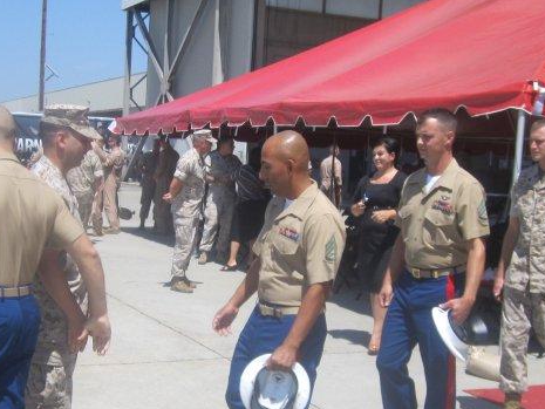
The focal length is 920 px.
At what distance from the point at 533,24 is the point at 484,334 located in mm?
3070

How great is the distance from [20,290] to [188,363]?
11.9 feet

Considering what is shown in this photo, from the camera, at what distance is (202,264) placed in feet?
42.8

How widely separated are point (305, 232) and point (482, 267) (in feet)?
4.23

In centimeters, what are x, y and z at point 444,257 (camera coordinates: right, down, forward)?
(85, 26, 464)

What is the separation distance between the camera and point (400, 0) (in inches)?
897

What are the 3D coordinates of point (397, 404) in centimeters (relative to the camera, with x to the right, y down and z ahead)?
(65, 104, 479)

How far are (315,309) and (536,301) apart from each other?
224cm

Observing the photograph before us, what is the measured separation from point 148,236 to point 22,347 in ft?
43.9

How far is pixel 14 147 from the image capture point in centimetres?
358

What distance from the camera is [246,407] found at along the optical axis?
12.2ft

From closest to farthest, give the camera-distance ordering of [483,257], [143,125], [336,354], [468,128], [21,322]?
[21,322] → [483,257] → [336,354] → [468,128] → [143,125]

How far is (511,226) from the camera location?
5.68 m

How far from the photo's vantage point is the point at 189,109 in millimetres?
13451

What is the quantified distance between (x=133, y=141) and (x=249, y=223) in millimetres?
23523

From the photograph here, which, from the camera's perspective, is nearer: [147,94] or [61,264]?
[61,264]

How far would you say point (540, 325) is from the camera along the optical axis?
542cm

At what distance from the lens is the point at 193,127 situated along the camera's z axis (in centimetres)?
1320

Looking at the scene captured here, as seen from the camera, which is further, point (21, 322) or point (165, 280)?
point (165, 280)

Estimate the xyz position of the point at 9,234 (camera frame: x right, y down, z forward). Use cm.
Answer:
(-94, 11, 326)

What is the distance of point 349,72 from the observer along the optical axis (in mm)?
10681

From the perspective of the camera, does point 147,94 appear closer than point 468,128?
No

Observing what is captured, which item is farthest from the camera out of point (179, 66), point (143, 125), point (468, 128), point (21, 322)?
point (179, 66)
